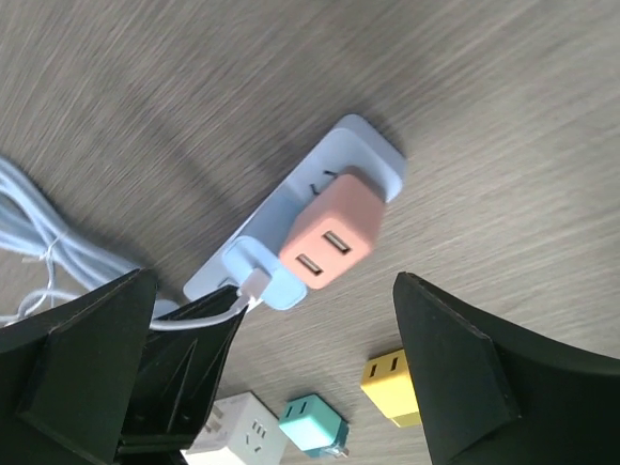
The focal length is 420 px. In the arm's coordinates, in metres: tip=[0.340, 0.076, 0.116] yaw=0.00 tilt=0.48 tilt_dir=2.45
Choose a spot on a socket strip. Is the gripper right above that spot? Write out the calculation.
Socket strip: at (353, 144)
Where the gripper would land: (301, 235)
Gap right in the image ≈ 0.008 m
Gap up in the image ≈ 0.025 m
Image right, in the arm's axes = (cos(yaw), sin(yaw)) = (cos(0.00), sin(0.00)) = (1.000, 0.000)
Image up, in the arm's axes = (-sin(yaw), cos(yaw)) = (0.000, 1.000)
Move = gap right · image right + gap up · image up = 0.008 · (1.000, 0.000) + 0.025 · (0.000, 1.000) = (0.008, 0.025) m
New position = tip + move = (0.340, 0.076) + (0.008, 0.025) = (0.348, 0.101) m
Distance to move = √(0.008² + 0.025²) = 0.026 m
Lined up (within 0.02 m)? 0.026 ≥ 0.02, so no
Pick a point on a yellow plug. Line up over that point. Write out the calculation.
Yellow plug: at (386, 380)
Where the gripper would land: (301, 235)
Gap right in the image ≈ 0.045 m
Gap up in the image ≈ -0.135 m
Image right, in the arm's axes = (cos(yaw), sin(yaw)) = (cos(0.00), sin(0.00)) = (1.000, 0.000)
Image up, in the arm's axes = (-sin(yaw), cos(yaw)) = (0.000, 1.000)
Move = gap right · image right + gap up · image up = 0.045 · (1.000, 0.000) + (-0.135) · (0.000, 1.000) = (0.045, -0.135) m
New position = tip + move = (0.340, 0.076) + (0.045, -0.135) = (0.385, -0.059) m
Distance to move = √(0.045² + (-0.135)²) = 0.142 m
Lined up before moving (within 0.02 m)? 0.142 ≥ 0.02, so no
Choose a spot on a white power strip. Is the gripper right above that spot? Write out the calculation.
White power strip: at (238, 449)
Where the gripper would land: (301, 235)
Gap right in the image ≈ -0.057 m
Gap up in the image ≈ -0.247 m
Image right, in the arm's axes = (cos(yaw), sin(yaw)) = (cos(0.00), sin(0.00)) = (1.000, 0.000)
Image up, in the arm's axes = (-sin(yaw), cos(yaw)) = (0.000, 1.000)
Move = gap right · image right + gap up · image up = -0.057 · (1.000, 0.000) + (-0.247) · (0.000, 1.000) = (-0.057, -0.247) m
New position = tip + move = (0.340, 0.076) + (-0.057, -0.247) = (0.283, -0.171) m
Distance to move = √((-0.057)² + (-0.247)²) = 0.253 m
Lined up (within 0.02 m)? 0.253 ≥ 0.02, so no
